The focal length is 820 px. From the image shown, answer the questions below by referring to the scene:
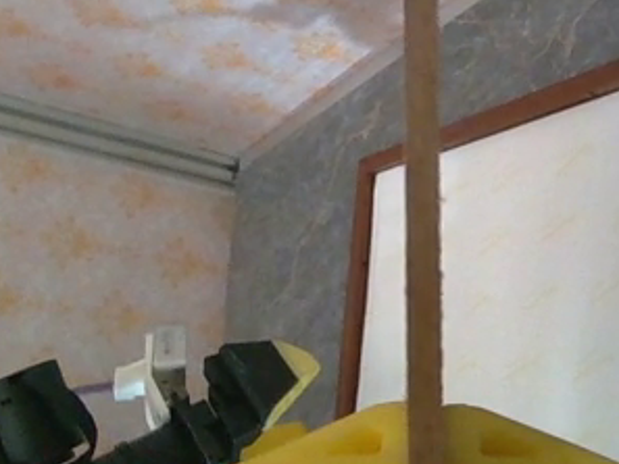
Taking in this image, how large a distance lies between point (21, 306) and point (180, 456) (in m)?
0.385

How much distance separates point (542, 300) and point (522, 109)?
0.135 meters

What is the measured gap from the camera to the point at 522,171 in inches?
21.09

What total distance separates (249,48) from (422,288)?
29.09 inches

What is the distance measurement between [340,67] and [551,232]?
0.359m

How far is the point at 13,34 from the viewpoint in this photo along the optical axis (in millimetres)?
787

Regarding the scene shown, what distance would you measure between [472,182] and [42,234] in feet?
1.680

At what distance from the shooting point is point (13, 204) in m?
0.902

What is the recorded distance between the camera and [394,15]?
70.8 centimetres

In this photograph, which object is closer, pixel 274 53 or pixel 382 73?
pixel 382 73

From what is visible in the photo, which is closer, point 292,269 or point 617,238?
point 617,238

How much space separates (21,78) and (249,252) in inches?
11.42

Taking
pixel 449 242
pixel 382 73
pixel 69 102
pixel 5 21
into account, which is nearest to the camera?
pixel 449 242

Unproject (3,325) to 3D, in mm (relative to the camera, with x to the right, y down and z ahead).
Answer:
(-296, 89, 867)

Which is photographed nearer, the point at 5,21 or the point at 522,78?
the point at 522,78

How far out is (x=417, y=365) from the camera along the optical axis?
0.064 meters

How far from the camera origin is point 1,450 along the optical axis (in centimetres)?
52.4

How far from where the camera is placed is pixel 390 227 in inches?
25.94

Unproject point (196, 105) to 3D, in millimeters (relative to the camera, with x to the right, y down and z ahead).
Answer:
(-119, -138, 897)

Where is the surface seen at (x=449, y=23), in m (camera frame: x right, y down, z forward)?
(0.113, -0.170, 0.646)

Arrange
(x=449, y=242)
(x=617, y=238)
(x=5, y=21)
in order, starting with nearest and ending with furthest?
1. (x=617, y=238)
2. (x=449, y=242)
3. (x=5, y=21)

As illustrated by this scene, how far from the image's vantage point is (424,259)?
0.214ft

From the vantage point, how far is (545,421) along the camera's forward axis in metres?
0.479
